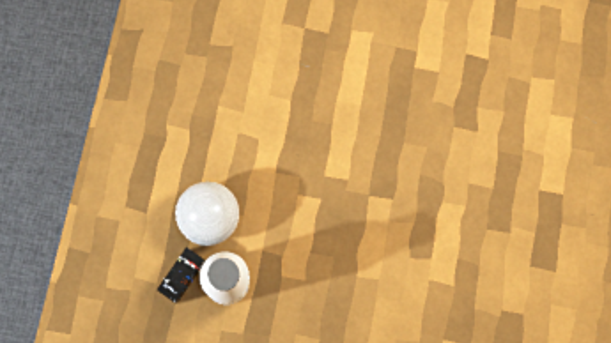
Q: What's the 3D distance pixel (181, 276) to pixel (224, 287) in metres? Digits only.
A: 0.11
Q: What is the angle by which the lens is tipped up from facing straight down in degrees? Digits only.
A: 10
